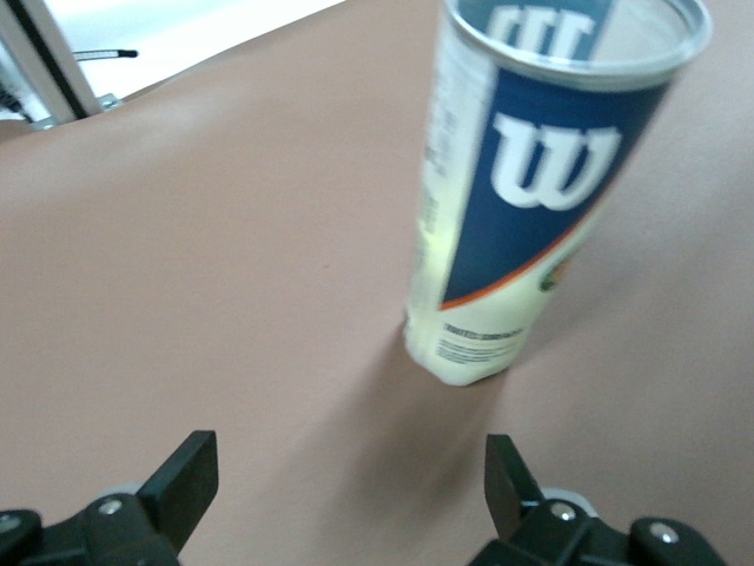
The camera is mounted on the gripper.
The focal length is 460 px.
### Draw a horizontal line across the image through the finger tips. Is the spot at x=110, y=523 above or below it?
Below.

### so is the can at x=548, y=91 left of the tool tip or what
No.

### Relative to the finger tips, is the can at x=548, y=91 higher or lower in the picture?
Higher.

